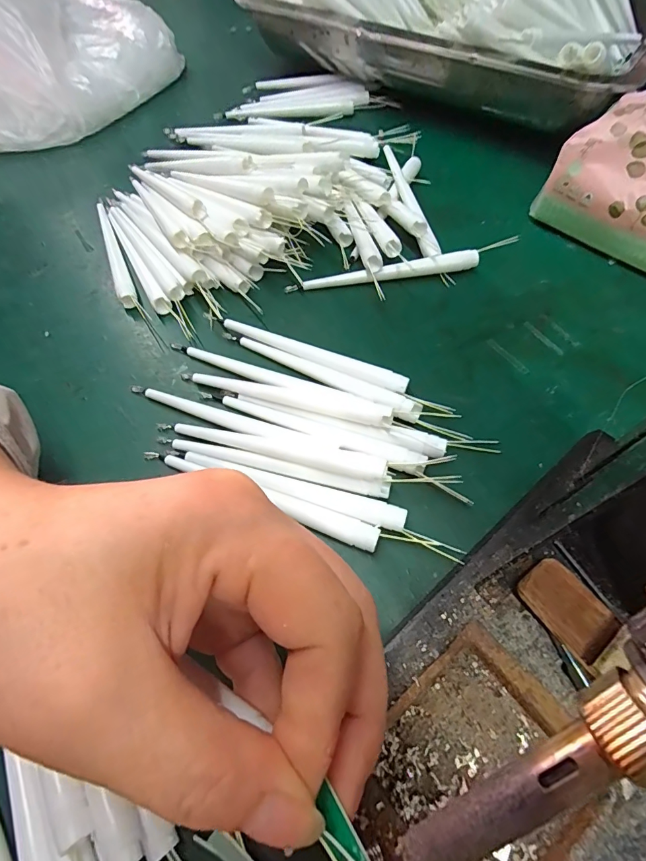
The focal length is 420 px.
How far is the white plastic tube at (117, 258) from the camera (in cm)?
29.0
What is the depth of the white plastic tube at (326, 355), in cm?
24.0
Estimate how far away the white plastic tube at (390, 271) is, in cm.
27.3
